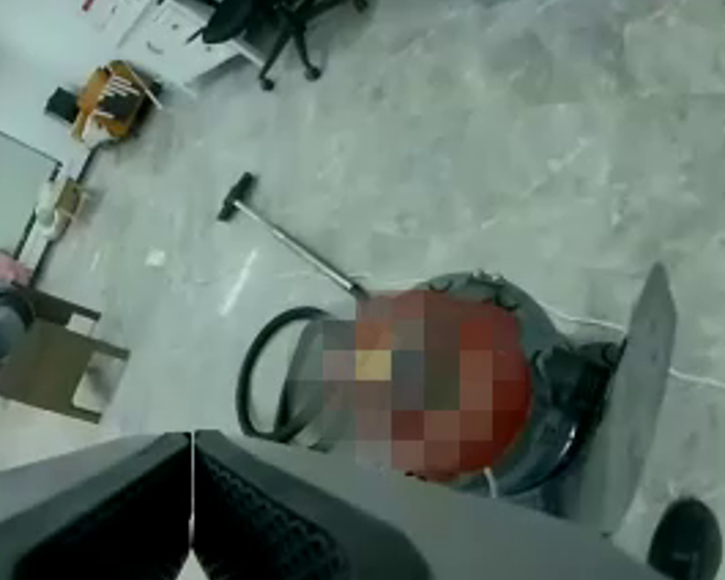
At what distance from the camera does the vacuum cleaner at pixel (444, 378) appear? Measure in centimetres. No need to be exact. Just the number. 51
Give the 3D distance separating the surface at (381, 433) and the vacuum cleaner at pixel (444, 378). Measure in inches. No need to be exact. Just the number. 4
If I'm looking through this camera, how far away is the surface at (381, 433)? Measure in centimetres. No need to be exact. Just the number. 54
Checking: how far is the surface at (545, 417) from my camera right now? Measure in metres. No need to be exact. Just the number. 0.50
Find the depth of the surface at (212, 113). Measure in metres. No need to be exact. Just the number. 2.38
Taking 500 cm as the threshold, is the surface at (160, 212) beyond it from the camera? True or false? False
